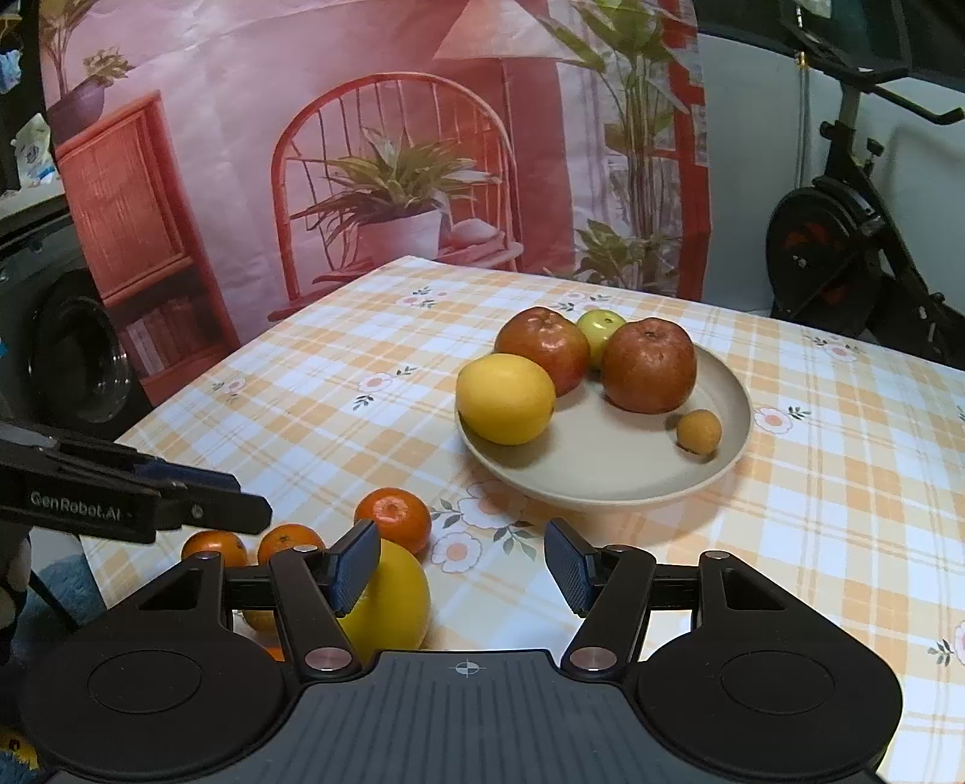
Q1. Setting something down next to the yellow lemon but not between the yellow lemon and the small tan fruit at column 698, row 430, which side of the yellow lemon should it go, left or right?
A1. left

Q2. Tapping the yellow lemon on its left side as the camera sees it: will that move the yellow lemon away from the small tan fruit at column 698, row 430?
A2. no

